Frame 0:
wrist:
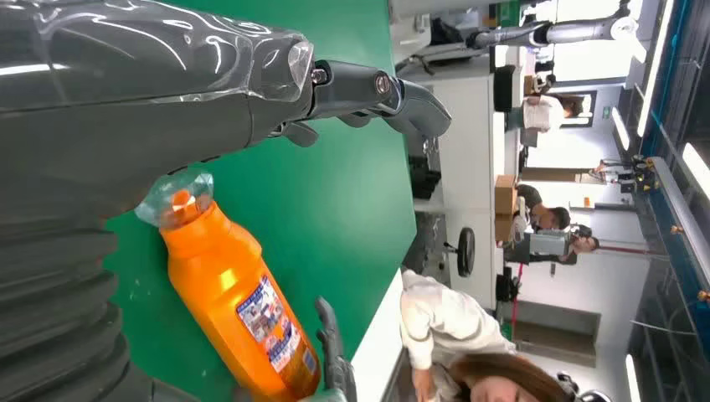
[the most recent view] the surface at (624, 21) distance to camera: 117.6 cm
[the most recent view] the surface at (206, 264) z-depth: 27.4 cm
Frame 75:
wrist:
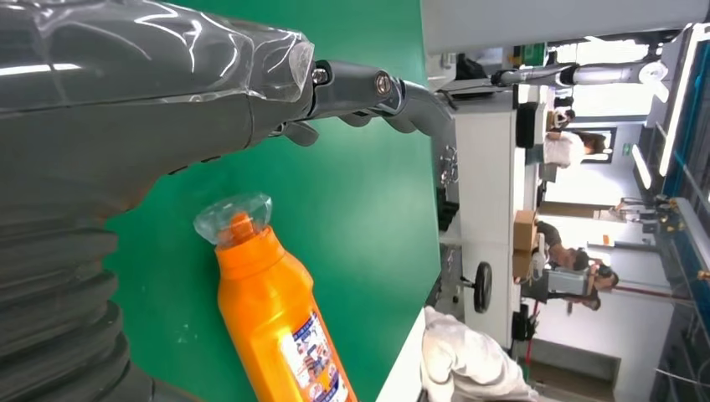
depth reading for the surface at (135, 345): 23.4 cm
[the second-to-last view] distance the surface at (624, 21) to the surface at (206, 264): 148.6 cm
